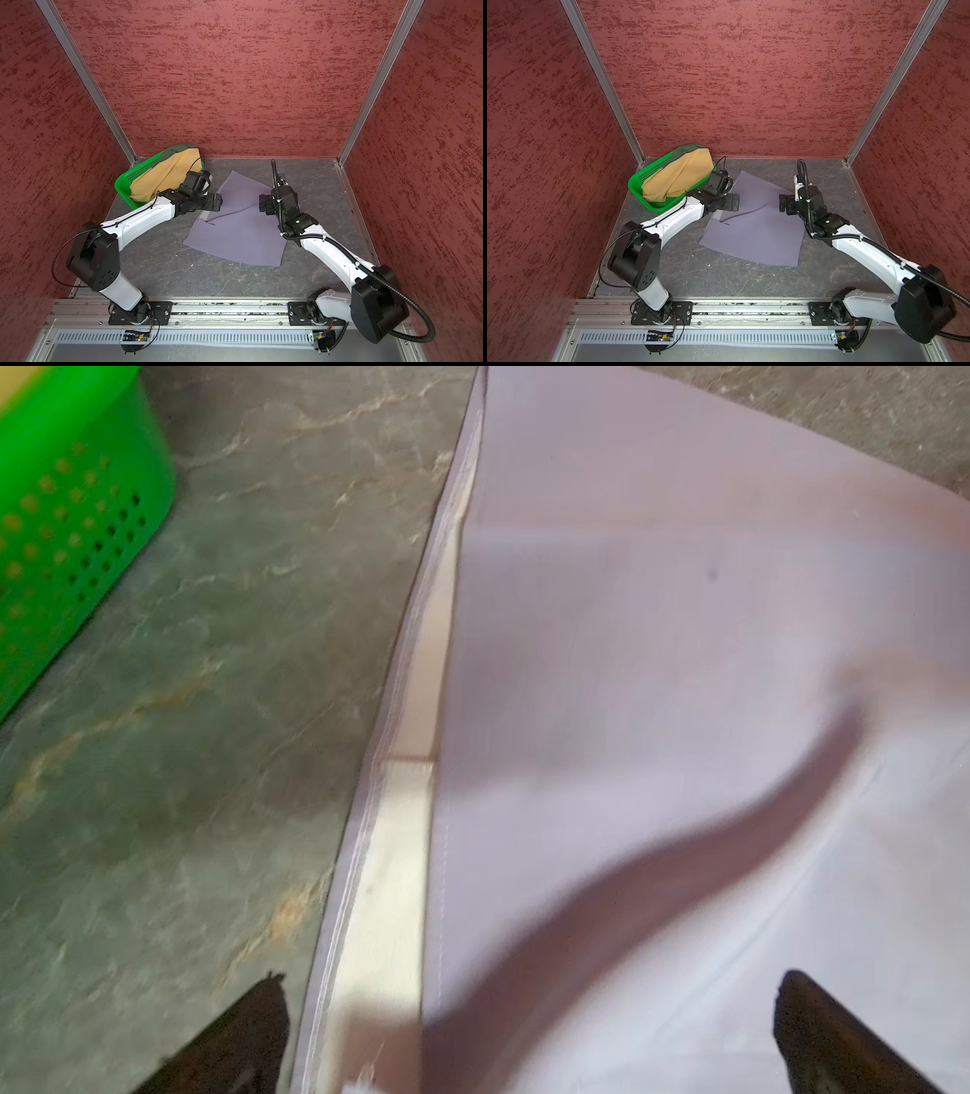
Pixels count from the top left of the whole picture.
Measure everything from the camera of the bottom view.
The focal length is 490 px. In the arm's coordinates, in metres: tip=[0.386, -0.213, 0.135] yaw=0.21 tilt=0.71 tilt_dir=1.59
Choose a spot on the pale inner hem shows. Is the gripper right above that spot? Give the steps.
Pale inner hem shows: pixel (398, 864)
Where the gripper would land: (488, 914)
Error right in the picture: about -0.038 m
Error up in the picture: about 0.019 m
Picture right, in the arm's axes = (cos(yaw), sin(yaw)) = (cos(0.21), sin(0.21)) = (0.978, 0.208)
Picture up, in the arm's axes = (-sin(yaw), cos(yaw)) = (-0.208, 0.978)
Move = error right * picture right + error up * picture up = -0.038 * (0.978, 0.208) + 0.019 * (-0.208, 0.978) = (-0.041, 0.011) m
New position = tip + move = (0.386, -0.213) + (-0.041, 0.011) = (0.345, -0.202) m
Length of the move = sqrt((-0.041)^2 + 0.011^2) = 0.042 m
Lined up (within 0.02 m)? 0.042 >= 0.02, so no
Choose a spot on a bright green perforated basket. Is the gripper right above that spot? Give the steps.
Bright green perforated basket: pixel (25, 537)
Where the gripper would land: (488, 914)
Error right in the picture: about -0.150 m
Error up in the picture: about 0.116 m
Picture right, in the arm's axes = (cos(yaw), sin(yaw)) = (cos(0.21), sin(0.21)) = (0.978, 0.208)
Picture up, in the arm's axes = (-sin(yaw), cos(yaw)) = (-0.208, 0.978)
Move = error right * picture right + error up * picture up = -0.150 * (0.978, 0.208) + 0.116 * (-0.208, 0.978) = (-0.171, 0.082) m
New position = tip + move = (0.386, -0.213) + (-0.171, 0.082) = (0.215, -0.131) m
Length of the move = sqrt((-0.171)^2 + 0.082^2) = 0.190 m
Lined up (within 0.02 m)? 0.190 >= 0.02, so no
